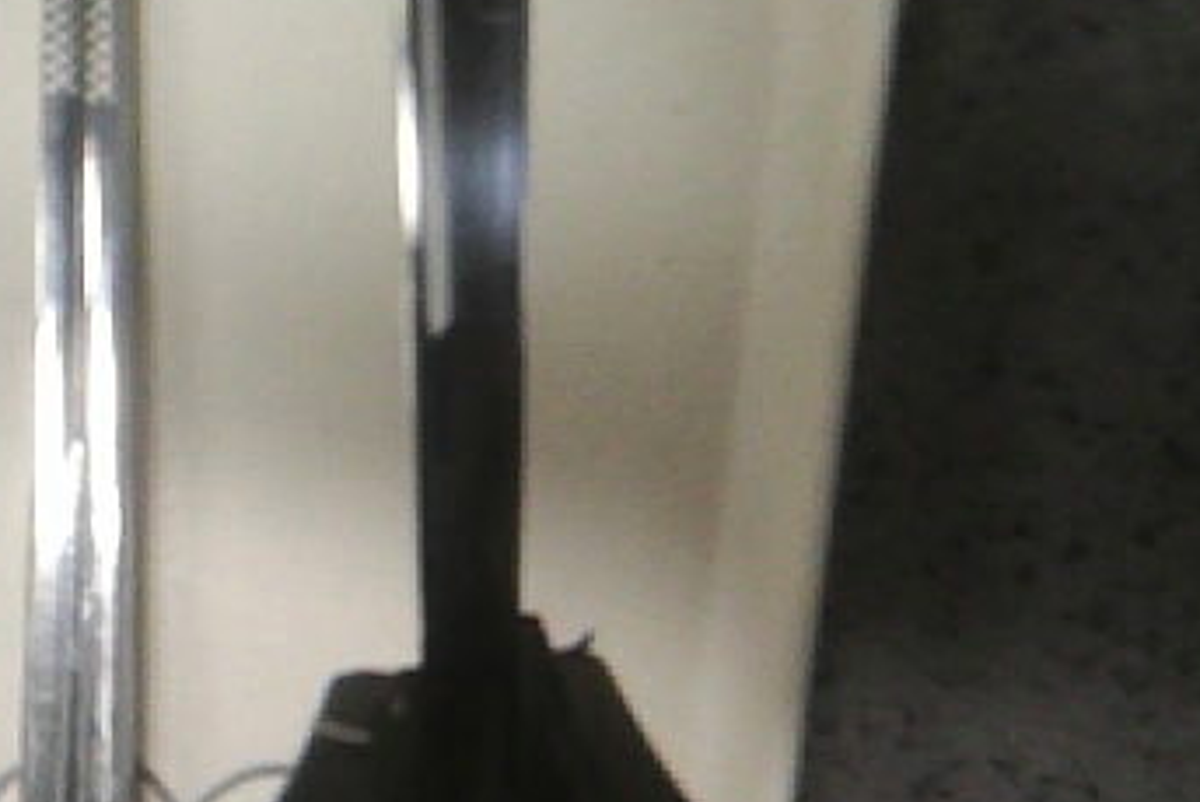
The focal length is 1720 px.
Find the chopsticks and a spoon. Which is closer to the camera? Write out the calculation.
Chopsticks: at (89, 408), depth: about 18.1 cm
Spoon: at (463, 54), depth: about 11.3 cm
Comparison: 11.3 < 18.1
Closer to the camera: spoon
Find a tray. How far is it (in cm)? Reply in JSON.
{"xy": [858, 159], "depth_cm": 17.5}
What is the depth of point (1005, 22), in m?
0.17
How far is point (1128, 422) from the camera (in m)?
0.18
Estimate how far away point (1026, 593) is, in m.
0.18
